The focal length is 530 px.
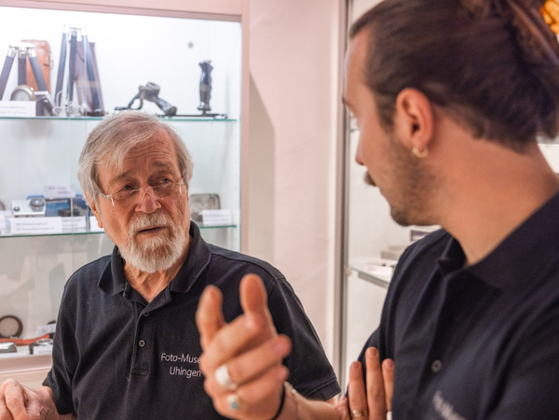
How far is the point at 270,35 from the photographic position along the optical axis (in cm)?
293

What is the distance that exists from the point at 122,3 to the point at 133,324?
1.40m

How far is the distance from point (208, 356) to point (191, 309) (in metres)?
0.88

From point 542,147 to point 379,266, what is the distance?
113 cm

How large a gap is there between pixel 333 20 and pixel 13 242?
2.04 m

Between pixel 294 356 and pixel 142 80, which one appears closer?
pixel 294 356

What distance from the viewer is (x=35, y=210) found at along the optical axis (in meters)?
2.40

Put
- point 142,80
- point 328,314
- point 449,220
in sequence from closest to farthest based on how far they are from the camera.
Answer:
point 449,220, point 142,80, point 328,314

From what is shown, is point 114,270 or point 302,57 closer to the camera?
point 114,270

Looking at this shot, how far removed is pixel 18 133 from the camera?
8.00ft

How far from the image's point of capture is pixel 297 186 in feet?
10.0

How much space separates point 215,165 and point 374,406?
1.80m

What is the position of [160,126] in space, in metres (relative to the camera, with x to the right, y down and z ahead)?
(-0.38, -0.27, 1.69)

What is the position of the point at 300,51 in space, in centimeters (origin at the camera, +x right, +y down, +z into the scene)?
(12, -89, 298)

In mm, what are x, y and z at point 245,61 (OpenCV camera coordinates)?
(-153, -668, 2383)

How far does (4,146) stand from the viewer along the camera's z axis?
2426mm

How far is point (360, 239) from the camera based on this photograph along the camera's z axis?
9.53ft

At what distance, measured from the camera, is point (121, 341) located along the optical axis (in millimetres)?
1523

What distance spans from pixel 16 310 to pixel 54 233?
43 centimetres

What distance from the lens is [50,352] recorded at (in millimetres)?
2283

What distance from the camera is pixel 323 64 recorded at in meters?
3.02

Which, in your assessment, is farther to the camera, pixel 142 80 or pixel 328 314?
pixel 328 314

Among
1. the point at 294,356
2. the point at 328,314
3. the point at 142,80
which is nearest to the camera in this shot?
the point at 294,356
